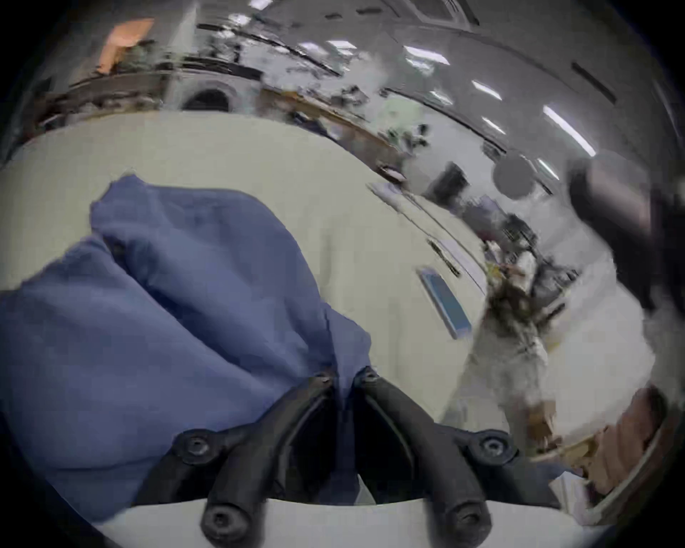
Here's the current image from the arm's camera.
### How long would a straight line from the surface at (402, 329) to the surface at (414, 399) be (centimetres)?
8.9

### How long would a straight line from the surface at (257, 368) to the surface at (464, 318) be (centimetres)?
36.1

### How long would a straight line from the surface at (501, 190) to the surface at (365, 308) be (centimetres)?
383.7

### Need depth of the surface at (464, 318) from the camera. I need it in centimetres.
33.3

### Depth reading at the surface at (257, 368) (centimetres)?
10.5

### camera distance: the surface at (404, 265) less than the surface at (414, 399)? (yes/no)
no

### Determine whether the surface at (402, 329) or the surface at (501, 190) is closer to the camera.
surface at (402, 329)

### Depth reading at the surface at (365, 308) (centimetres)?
23.8

